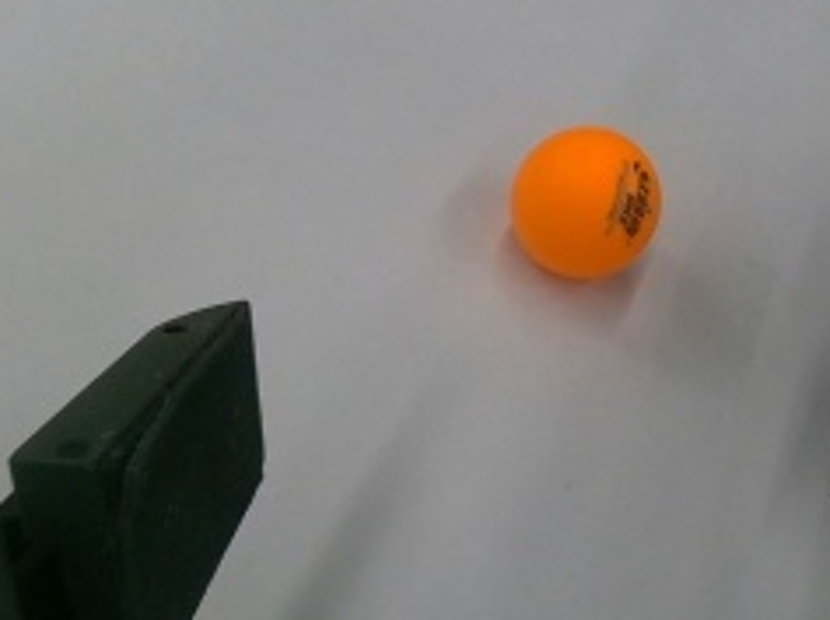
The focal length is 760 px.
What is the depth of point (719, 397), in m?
0.207
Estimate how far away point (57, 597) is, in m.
0.068
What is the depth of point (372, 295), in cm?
19.9
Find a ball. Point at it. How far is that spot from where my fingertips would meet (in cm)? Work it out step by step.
Where the fingertips would meet: at (540, 350), depth ≈ 11.2 cm
Ball: at (590, 201), depth ≈ 18.7 cm
Forward = object depth − fingertip depth = 18.7 − 11.2 = 7.5 cm
Right of the fingertips ≈ 1.9 cm
Down from the fingertips ≈ -3.5 cm
Total distance = √(forward² + right² + down²) = √(7.5² + 1.9² + (-3.5)²) = 8.5 cm
